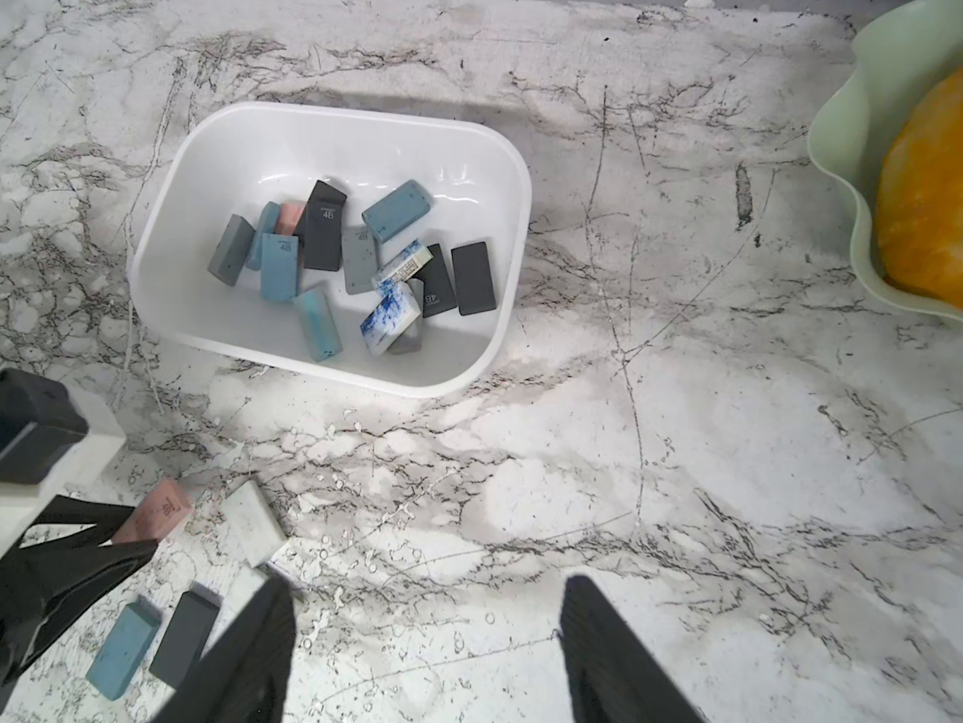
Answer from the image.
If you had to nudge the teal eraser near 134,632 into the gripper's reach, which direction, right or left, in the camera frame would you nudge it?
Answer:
right
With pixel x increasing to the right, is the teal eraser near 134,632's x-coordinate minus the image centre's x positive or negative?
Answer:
negative
